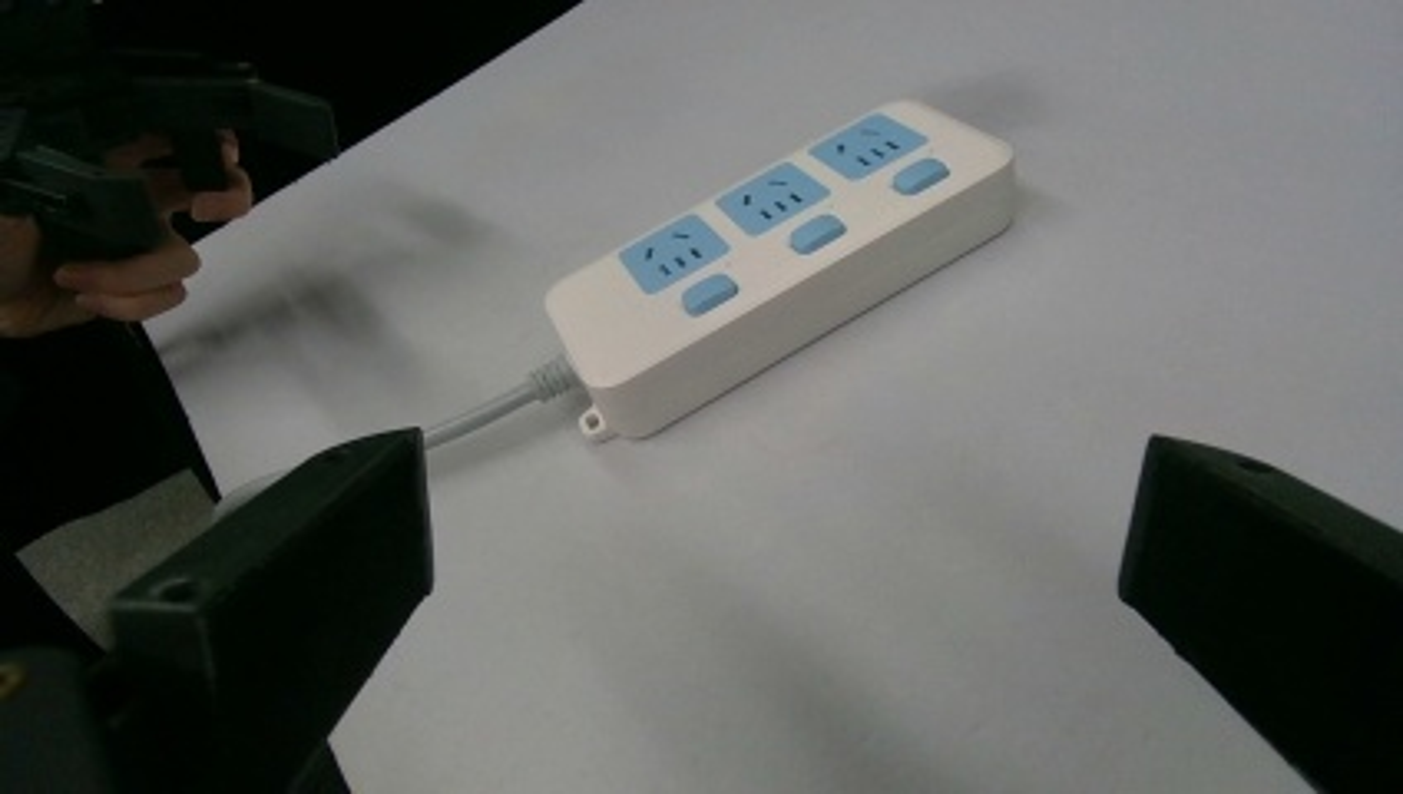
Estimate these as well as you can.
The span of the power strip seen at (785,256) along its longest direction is 16 cm.
